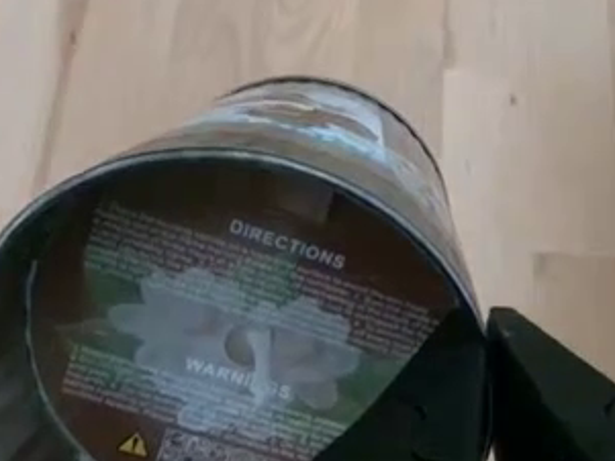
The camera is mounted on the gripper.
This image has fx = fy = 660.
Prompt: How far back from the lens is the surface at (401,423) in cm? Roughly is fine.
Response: 7 centimeters

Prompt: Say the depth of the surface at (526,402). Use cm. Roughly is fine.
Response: 7 centimeters

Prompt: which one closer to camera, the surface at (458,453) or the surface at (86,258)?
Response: the surface at (458,453)

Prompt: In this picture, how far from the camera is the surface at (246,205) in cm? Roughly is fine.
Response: 10 centimeters

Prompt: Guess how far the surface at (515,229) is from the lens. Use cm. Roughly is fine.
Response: 32 centimeters

